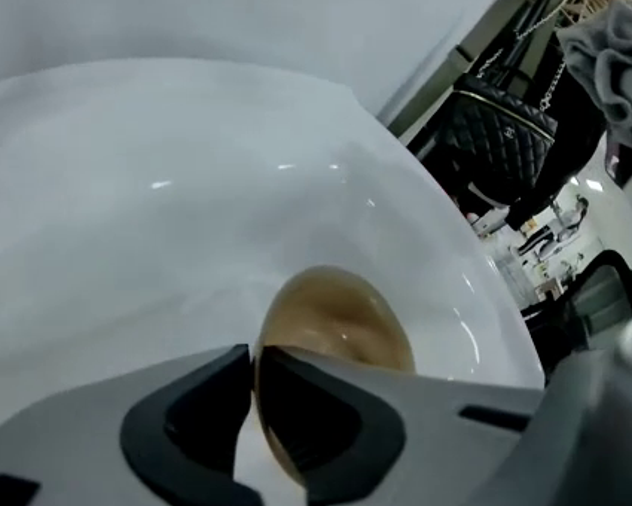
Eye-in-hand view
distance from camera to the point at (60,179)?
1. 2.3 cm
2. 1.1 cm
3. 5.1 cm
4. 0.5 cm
3
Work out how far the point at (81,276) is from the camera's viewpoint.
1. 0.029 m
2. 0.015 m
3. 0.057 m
3
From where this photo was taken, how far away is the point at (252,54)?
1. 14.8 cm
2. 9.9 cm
1
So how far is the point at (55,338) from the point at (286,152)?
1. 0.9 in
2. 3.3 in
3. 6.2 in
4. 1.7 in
3
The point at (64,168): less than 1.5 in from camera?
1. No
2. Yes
1
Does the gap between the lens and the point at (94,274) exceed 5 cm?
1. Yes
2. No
1
